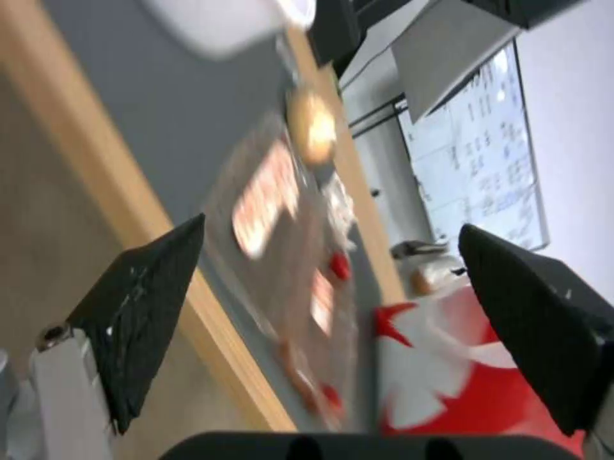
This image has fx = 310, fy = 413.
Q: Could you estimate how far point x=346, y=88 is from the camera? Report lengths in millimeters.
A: around 2838 mm
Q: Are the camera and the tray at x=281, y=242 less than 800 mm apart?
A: yes
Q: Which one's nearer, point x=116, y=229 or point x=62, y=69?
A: point x=62, y=69
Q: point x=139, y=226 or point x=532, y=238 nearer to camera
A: point x=139, y=226
